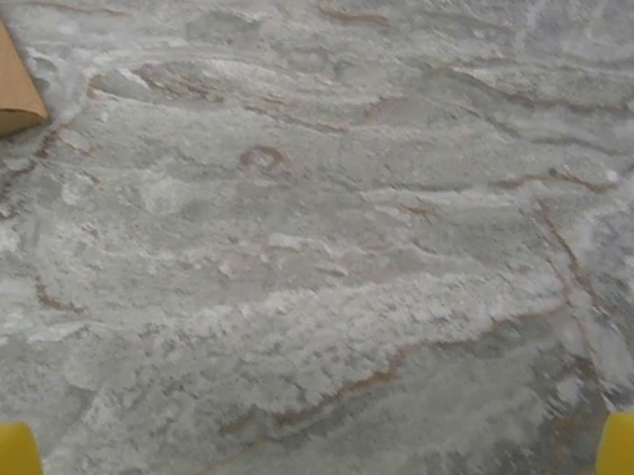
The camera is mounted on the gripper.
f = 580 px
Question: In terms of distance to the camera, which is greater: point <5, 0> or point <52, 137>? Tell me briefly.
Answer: Point <5, 0> is farther.

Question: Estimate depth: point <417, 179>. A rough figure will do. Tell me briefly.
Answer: 198 millimeters.

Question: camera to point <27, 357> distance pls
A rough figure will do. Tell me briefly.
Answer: Its depth is about 156 millimeters.

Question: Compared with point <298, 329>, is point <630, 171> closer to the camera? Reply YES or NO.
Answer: NO.

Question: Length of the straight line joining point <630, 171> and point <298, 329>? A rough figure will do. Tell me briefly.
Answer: ~133 millimeters

